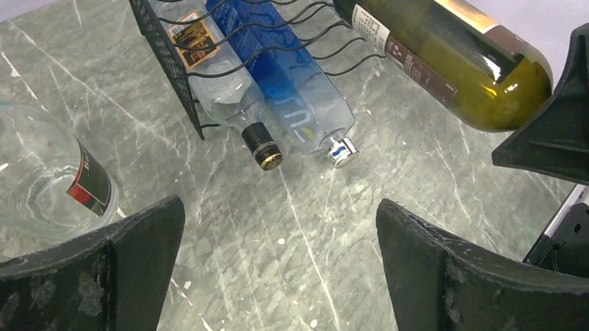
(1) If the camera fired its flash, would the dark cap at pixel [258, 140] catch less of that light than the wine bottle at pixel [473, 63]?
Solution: yes
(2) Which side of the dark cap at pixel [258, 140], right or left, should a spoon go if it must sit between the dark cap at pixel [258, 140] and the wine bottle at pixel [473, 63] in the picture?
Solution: right
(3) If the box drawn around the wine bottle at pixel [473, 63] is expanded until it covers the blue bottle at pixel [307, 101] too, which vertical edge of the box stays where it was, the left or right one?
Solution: right
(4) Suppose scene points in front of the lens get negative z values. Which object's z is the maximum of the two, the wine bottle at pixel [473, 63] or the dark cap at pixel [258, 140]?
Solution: the wine bottle
